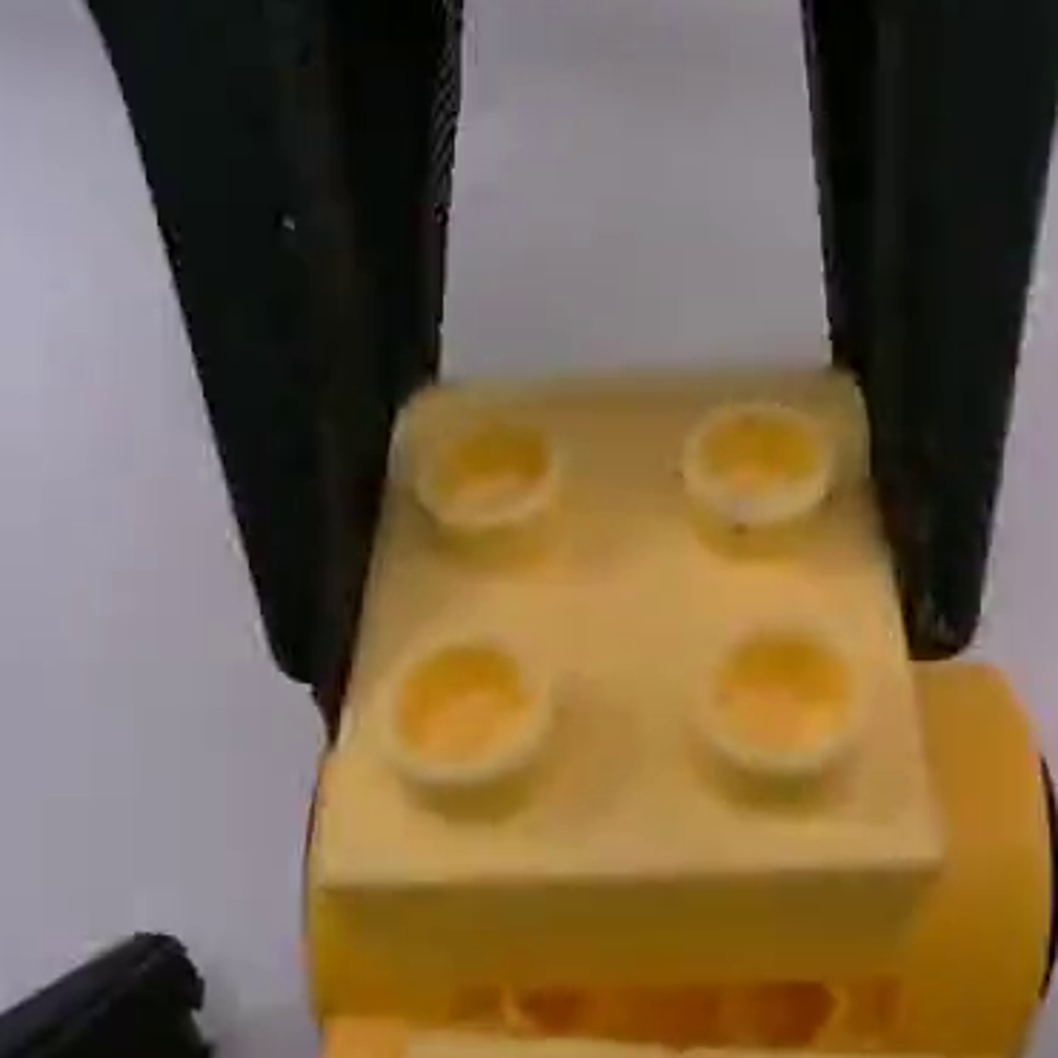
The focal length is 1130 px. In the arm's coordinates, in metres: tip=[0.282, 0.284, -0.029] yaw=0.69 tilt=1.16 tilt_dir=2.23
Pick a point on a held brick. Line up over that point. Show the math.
Held brick: pixel (627, 770)
Where the gripper would land: (695, 993)
Gap right in the picture: about -0.007 m
Gap up in the picture: about -0.003 m
Picture right, in the arm's axes = (cos(yaw), sin(yaw)) = (cos(0.69), sin(0.69)) = (0.771, 0.637)
Picture up, in the arm's axes = (-sin(yaw), cos(yaw)) = (-0.637, 0.771)
Move = gap right * picture right + gap up * picture up = -0.007 * (0.771, 0.637) + (-0.003) * (-0.637, 0.771) = (-0.003, -0.007) m
Goal = tip + move = (0.282, 0.284) + (-0.003, -0.007) = (0.279, 0.277) m
Length of the move = sqrt((-0.003)^2 + (-0.007)^2) = 0.008 m
Lined up already (within 0.02 m)? 0.008 < 0.02, so yes
